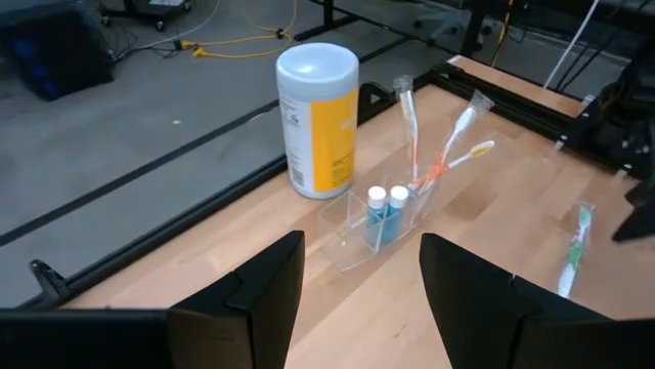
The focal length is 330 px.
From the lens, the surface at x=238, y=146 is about 1981mm away.
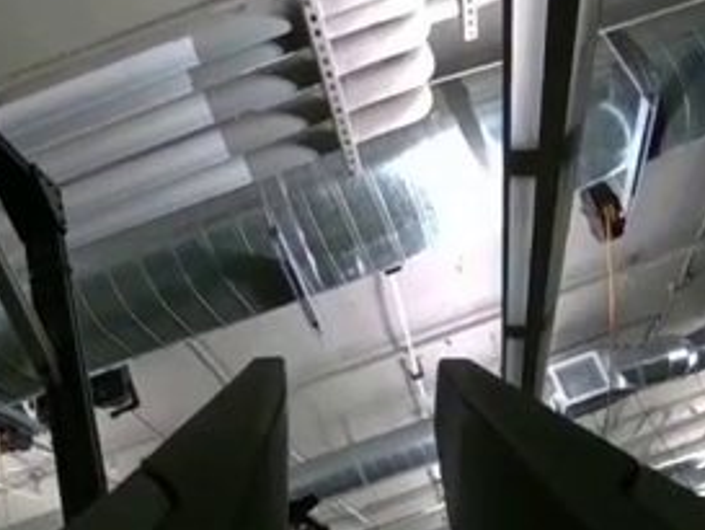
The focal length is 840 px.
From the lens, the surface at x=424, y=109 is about 2462mm away.
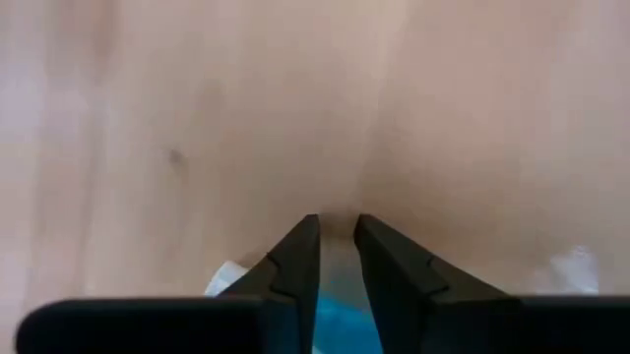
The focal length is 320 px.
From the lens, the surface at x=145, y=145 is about 108mm away.
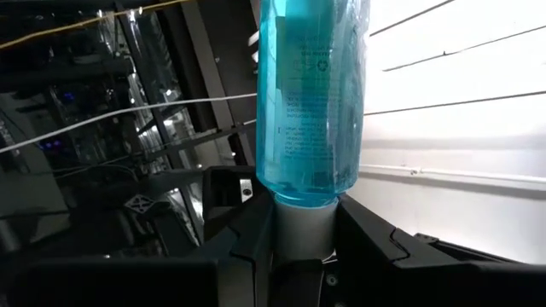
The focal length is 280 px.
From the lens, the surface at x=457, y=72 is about 1717mm away.
